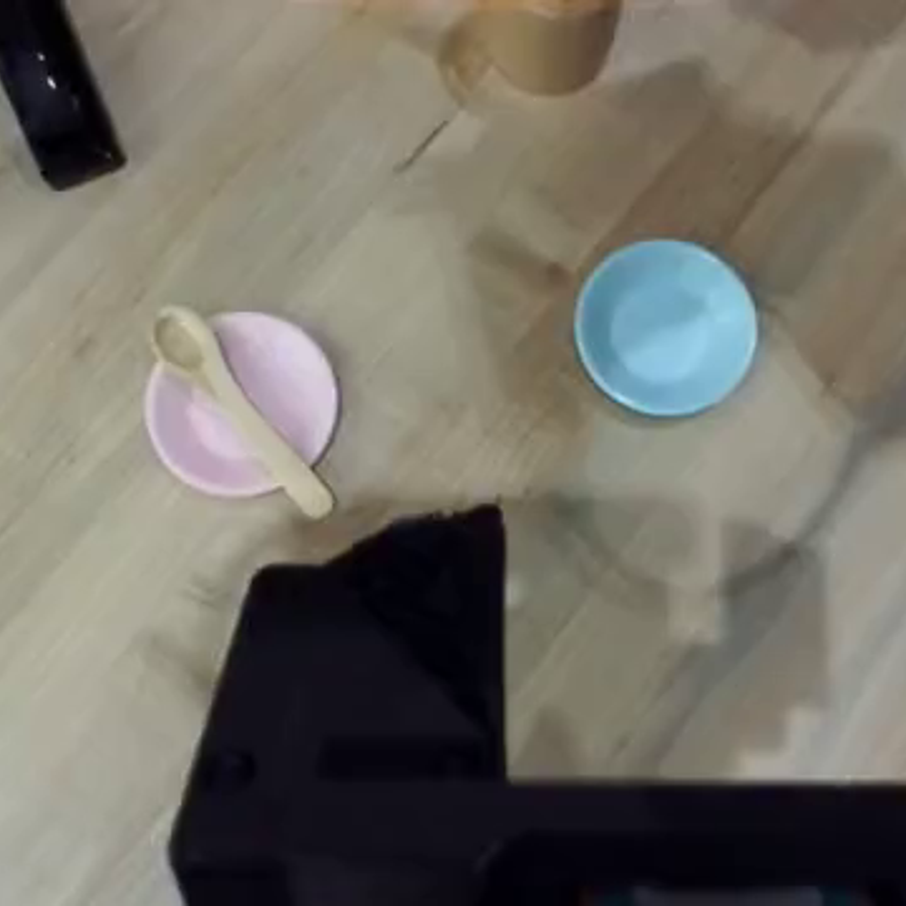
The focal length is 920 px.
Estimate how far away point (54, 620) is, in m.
0.378
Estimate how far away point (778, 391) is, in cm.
40.7
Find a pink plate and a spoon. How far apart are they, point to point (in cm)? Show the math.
Pink plate: pixel (280, 368), depth ≈ 39.1 cm
Spoon: pixel (187, 343), depth ≈ 38.3 cm
Gap in the image plane ≈ 3.8 cm
Depth gap = 39.1 − 38.3 = 0.8 cm
Straight-line distance = √(gap in the image plane² + depth gap²) = √(3.8² + 0.8²) = 3.9 cm
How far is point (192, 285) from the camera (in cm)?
40.2
